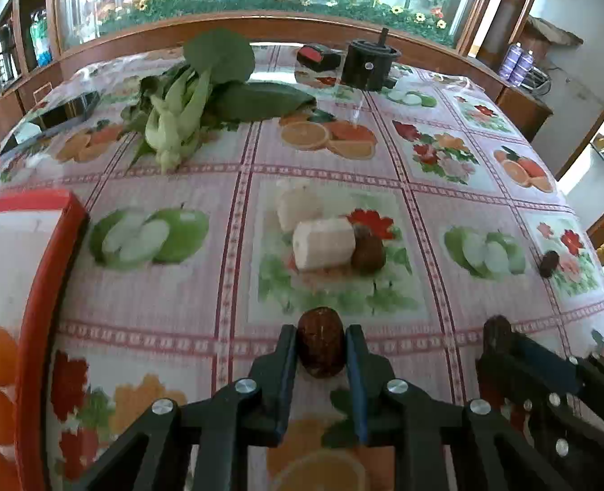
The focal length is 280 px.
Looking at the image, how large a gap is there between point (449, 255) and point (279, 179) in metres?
0.13

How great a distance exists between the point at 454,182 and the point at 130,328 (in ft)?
0.87

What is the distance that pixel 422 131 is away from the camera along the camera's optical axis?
26.0 centimetres

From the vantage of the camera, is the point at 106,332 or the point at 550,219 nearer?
the point at 106,332

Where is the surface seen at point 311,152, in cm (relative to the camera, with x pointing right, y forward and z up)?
(0.7, 20.8, 7.3)

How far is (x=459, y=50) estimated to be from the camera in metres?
0.85

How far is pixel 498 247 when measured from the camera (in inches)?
7.03

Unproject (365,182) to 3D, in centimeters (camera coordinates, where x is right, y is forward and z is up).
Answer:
(4.6, 19.7, 4.7)

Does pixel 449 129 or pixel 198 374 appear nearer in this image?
pixel 198 374

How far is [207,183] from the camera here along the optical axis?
177 mm

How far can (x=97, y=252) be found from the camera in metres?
0.14

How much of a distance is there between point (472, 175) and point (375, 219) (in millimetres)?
137

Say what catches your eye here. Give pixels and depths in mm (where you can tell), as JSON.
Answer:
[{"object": "dark brown date", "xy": [319, 341], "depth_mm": 109}, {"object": "black round container", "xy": [369, 64], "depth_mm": 276}, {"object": "fruit-printed tablecloth", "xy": [414, 203], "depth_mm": 192}, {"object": "red-rimmed tray", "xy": [37, 311]}]

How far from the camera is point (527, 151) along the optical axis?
26.9 centimetres

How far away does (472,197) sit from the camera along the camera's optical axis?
208 mm

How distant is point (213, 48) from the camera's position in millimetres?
215

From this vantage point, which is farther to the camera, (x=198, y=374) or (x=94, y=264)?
(x=94, y=264)
